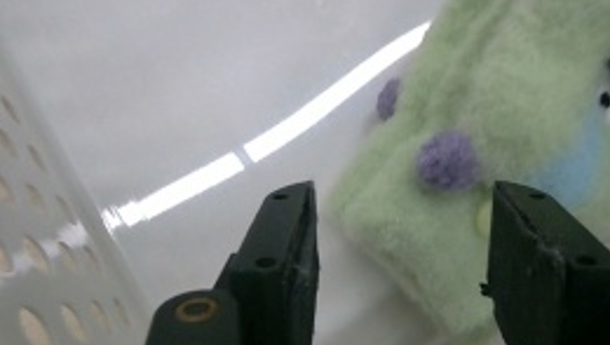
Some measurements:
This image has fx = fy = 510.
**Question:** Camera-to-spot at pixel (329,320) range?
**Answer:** 0.161 meters

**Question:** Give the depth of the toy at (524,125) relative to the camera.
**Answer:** 0.124 meters

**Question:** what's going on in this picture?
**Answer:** a gripper's two black fingers are over a fuzzy light green plush item lying in a white container with holes in its side.

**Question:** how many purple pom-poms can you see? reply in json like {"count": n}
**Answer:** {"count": 2}

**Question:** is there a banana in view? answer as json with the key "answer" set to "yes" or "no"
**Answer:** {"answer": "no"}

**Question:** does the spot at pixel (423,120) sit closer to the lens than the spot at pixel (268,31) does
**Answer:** yes

